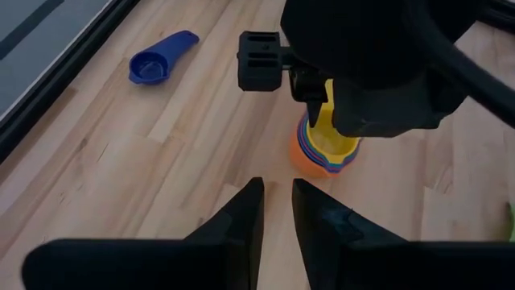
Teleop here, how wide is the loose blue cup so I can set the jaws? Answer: 4.8 centimetres
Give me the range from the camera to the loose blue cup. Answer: 37.7 centimetres
